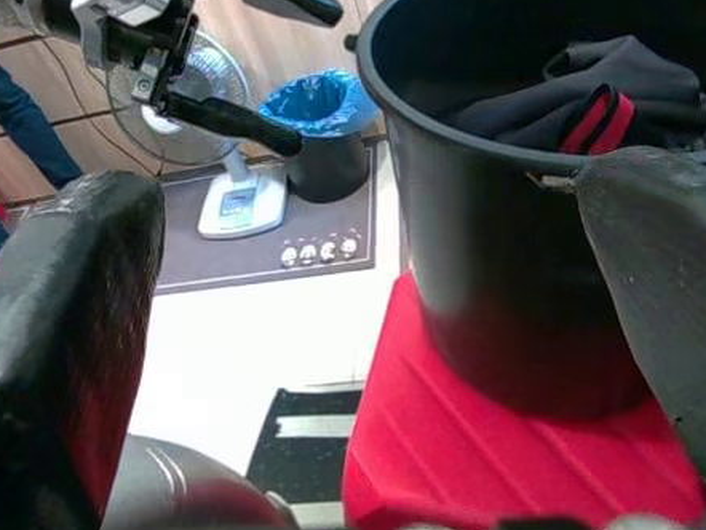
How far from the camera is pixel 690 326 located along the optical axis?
75mm

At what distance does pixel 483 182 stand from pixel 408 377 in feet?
0.822

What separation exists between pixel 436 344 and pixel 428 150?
227 millimetres

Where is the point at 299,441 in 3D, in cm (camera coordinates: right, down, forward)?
(-7.6, 24.3, 91.8)

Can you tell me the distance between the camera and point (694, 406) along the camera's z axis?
0.255 feet

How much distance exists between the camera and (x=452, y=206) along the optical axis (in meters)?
0.370

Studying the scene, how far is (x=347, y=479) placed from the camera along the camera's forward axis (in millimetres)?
521

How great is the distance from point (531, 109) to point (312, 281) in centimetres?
66.0

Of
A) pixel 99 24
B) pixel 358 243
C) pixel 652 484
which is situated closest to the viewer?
pixel 99 24

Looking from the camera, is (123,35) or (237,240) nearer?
(123,35)

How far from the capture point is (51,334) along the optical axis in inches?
2.37

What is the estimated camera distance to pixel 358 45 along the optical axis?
407mm

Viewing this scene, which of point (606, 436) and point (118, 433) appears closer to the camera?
point (118, 433)

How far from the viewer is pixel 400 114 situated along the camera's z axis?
1.118 feet

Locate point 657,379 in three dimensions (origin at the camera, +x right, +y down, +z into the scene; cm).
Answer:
(3.9, 1.5, 8.6)

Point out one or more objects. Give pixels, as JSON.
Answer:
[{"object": "small fan", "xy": [226, 142]}]

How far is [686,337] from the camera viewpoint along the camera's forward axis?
0.076 m

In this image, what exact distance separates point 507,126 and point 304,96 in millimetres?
906
